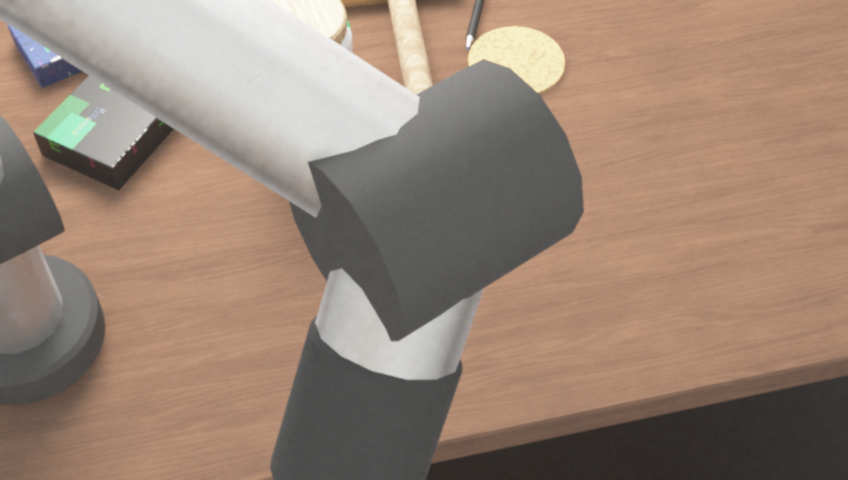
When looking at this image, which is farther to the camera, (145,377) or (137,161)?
(137,161)

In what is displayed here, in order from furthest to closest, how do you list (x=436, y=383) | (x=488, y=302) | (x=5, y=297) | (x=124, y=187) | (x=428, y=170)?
(x=124, y=187) > (x=488, y=302) > (x=5, y=297) > (x=436, y=383) > (x=428, y=170)

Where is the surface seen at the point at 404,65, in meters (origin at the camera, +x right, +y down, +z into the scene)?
(-0.017, -0.152, 1.025)

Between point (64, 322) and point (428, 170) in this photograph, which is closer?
point (428, 170)

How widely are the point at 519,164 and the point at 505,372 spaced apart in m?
0.414

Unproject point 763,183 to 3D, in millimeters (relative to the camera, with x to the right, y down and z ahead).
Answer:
(282, -47, 974)

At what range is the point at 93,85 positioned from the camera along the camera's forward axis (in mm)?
995

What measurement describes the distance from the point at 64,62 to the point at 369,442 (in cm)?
64.6

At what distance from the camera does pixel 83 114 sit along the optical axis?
0.975 meters

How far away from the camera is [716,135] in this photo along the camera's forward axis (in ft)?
3.300

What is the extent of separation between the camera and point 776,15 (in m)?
1.096

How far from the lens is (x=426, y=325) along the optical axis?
1.608 feet

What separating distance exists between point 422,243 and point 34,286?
434mm

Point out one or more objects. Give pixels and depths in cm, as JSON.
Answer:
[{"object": "box", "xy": [100, 134], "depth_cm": 96.2}]

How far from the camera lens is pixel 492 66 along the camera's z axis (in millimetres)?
498

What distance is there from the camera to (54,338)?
2.755 feet

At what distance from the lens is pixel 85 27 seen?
45.6cm

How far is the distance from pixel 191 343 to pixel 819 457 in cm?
115.7
